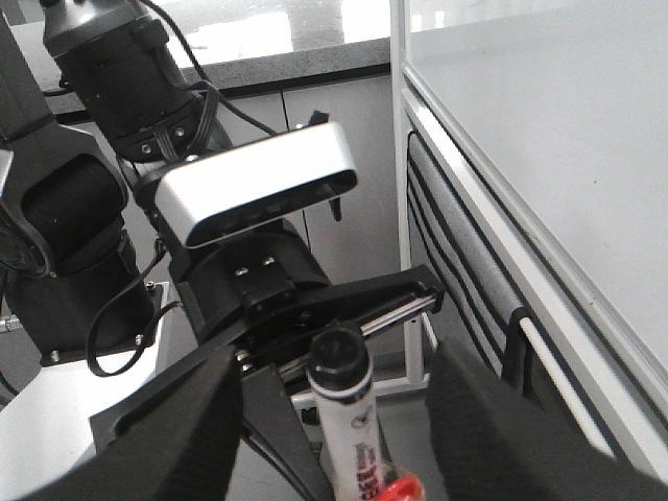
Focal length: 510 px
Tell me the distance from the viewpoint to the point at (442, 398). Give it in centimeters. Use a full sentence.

Measured from the camera, the point at (442, 398) is 10.4 cm away.

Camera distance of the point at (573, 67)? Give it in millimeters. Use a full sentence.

Along the camera's viewing axis, the point at (573, 67) is 287 mm out.

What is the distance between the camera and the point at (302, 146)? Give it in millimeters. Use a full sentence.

Looking through the camera, the point at (302, 146) is about 182 mm away.

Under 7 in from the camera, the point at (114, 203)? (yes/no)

no

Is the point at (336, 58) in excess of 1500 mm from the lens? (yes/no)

no

